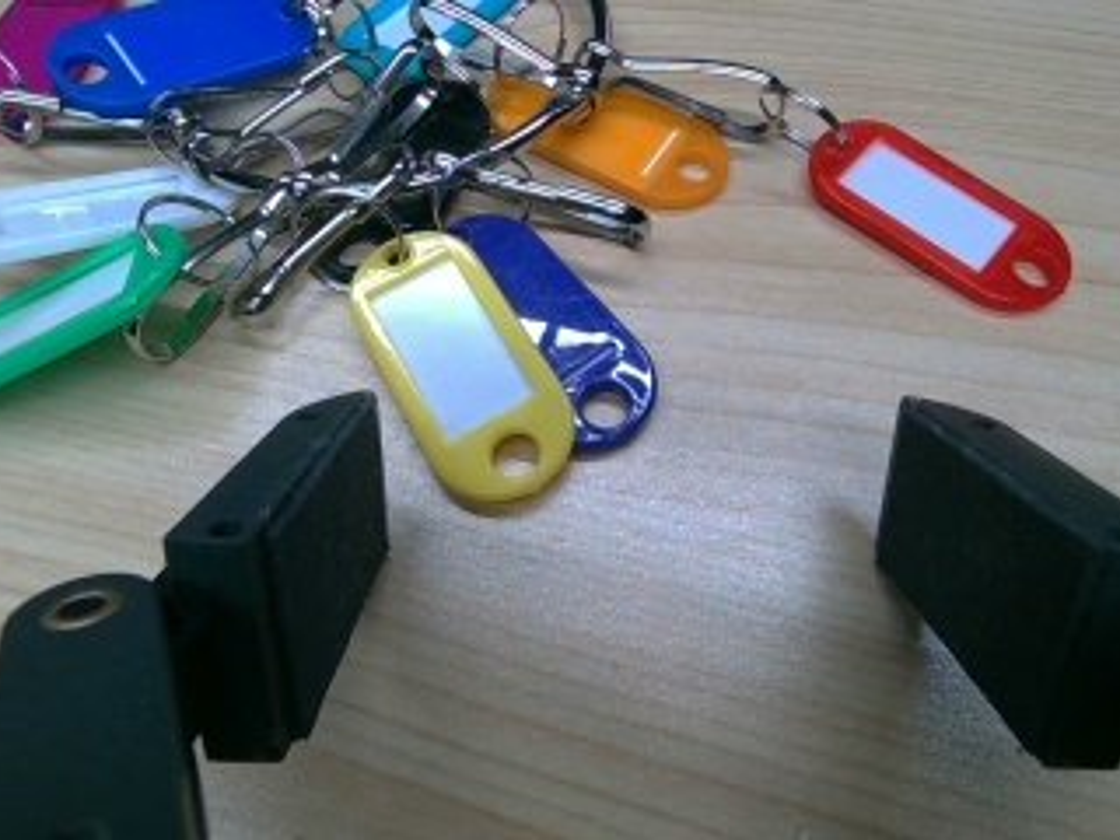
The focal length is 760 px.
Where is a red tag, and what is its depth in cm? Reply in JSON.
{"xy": [939, 211], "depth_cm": 13.1}
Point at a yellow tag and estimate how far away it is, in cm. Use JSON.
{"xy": [453, 365], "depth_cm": 11.2}
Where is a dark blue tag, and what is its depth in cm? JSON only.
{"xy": [579, 334], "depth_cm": 11.7}
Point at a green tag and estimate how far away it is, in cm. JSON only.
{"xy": [40, 320], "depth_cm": 10.9}
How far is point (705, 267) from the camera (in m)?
0.129
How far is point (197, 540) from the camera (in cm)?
6.0
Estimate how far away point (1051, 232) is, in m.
0.130
